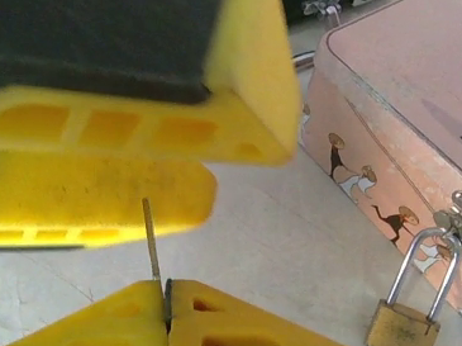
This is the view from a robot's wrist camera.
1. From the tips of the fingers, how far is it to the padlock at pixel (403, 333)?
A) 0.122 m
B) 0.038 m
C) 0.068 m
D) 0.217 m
D) 0.217 m
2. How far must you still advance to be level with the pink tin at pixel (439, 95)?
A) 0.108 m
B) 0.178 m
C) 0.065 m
B) 0.178 m
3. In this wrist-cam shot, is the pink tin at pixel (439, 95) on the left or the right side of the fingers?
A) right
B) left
A) right
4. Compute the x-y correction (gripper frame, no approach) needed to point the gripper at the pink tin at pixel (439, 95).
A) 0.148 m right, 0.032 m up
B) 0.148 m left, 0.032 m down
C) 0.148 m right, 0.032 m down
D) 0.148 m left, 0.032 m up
C) 0.148 m right, 0.032 m down
